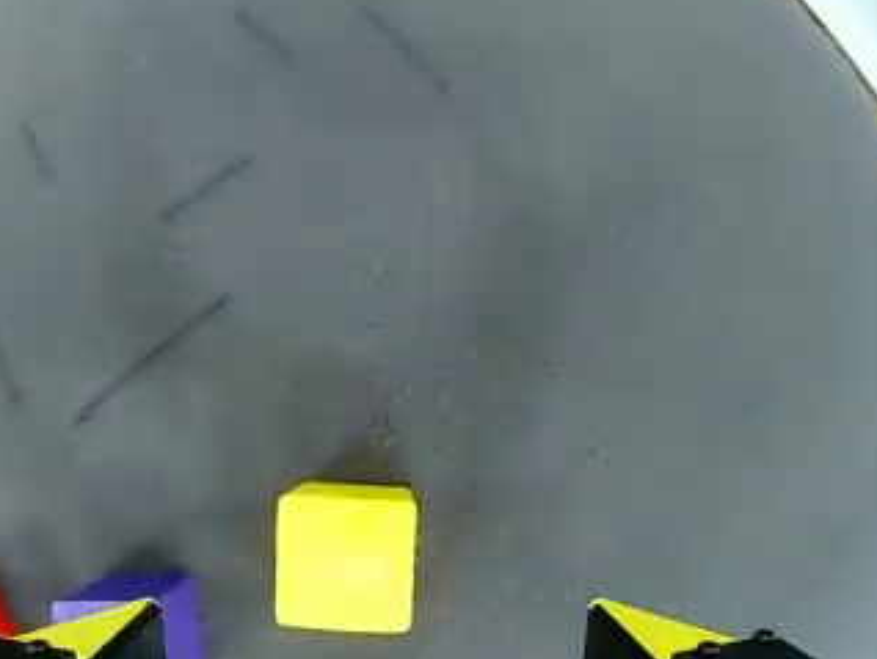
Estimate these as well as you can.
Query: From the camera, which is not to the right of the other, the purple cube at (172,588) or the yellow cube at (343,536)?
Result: the purple cube
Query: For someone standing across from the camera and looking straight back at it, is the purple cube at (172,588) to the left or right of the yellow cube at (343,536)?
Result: right
